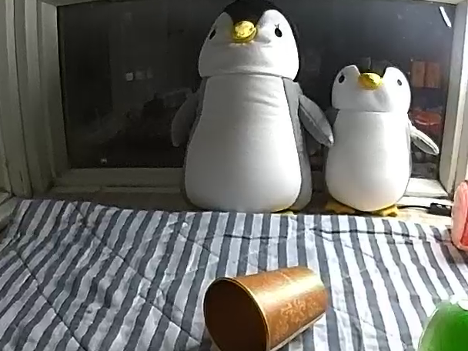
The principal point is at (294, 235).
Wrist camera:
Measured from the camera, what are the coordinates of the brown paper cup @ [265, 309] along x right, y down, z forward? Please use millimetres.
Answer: (-25, 47, 340)
